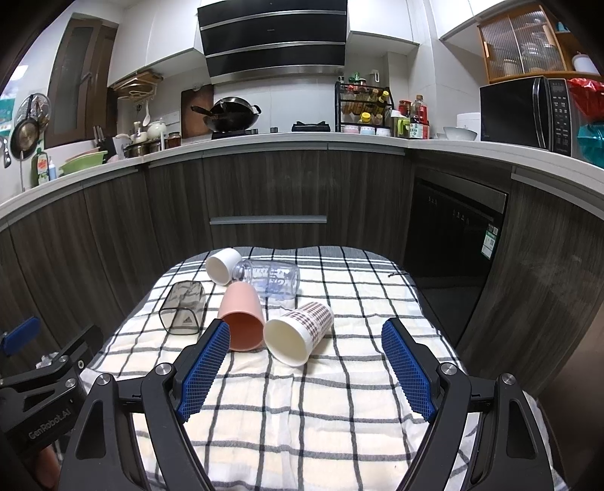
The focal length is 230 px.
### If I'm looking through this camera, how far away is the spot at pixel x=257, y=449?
about 18.3 cm

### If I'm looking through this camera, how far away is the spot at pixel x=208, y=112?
about 93.7 cm

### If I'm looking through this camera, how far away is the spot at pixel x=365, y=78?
about 113.8 cm

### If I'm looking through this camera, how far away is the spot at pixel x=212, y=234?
about 114.5 cm

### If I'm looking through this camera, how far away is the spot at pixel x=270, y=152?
about 95.5 cm

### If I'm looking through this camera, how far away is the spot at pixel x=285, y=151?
about 95.1 cm

